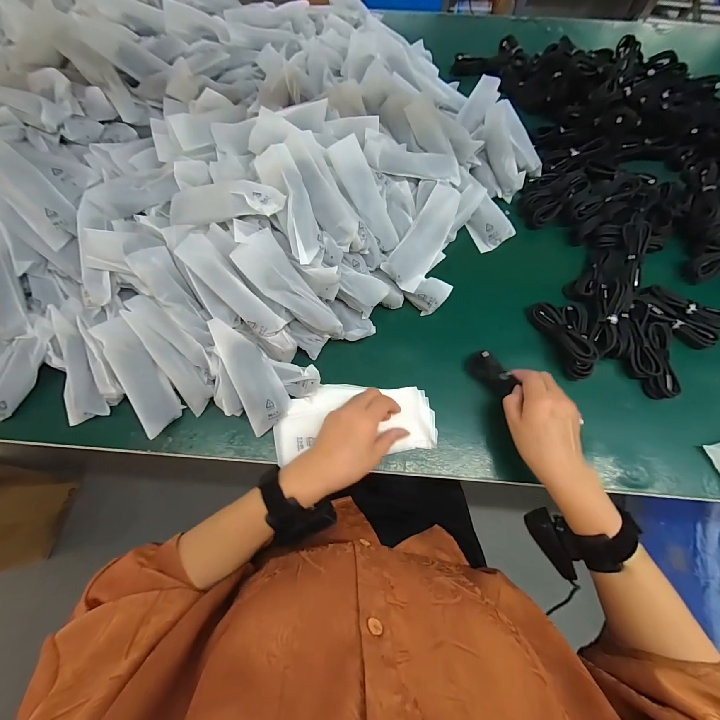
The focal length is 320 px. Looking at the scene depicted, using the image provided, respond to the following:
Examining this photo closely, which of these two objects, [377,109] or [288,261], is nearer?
[288,261]

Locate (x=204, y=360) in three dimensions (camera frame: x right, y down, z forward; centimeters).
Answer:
(-20.3, 0.1, 41.7)

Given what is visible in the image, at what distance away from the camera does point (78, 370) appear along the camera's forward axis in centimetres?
41.4

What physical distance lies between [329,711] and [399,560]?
124 millimetres

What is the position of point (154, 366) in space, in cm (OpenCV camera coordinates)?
(-26.9, 0.9, 41.7)

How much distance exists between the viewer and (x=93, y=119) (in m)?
0.455

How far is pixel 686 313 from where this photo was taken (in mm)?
471

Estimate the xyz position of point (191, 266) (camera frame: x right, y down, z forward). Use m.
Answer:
(-0.206, -0.114, 0.391)

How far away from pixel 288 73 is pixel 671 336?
666mm

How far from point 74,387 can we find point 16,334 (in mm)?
110

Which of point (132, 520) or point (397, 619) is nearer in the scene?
point (397, 619)

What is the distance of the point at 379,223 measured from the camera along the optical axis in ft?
1.500

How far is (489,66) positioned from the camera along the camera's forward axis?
65.8cm

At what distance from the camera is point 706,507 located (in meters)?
0.845

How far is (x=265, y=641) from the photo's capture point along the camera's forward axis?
21.8 centimetres

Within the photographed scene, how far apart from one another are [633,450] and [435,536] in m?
0.280

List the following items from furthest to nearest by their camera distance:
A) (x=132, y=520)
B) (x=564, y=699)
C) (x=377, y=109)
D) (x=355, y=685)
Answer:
(x=132, y=520) > (x=377, y=109) > (x=564, y=699) > (x=355, y=685)

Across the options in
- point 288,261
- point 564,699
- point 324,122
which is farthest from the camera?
point 324,122

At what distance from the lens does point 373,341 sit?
1.550ft

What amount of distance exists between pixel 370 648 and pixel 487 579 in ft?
0.576

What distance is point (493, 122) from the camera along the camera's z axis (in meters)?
0.547

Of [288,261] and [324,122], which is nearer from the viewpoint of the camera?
[288,261]

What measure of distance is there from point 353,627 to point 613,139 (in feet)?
2.771
